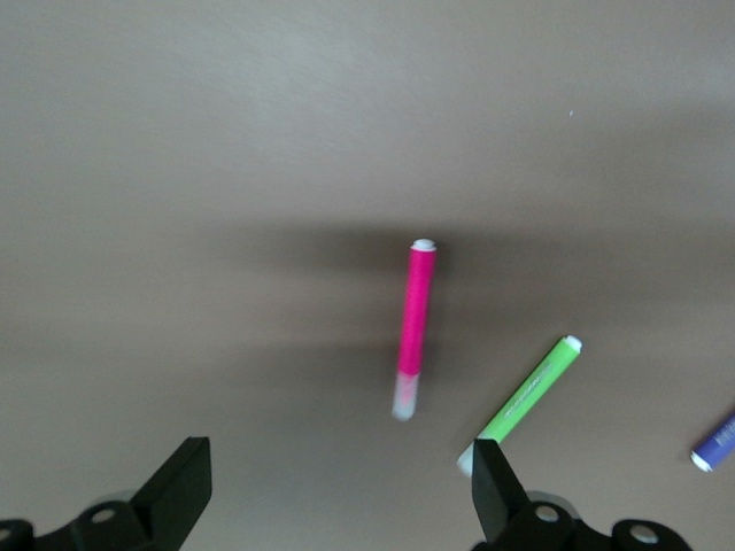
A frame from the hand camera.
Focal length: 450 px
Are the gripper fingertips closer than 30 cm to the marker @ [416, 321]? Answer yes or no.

Yes.

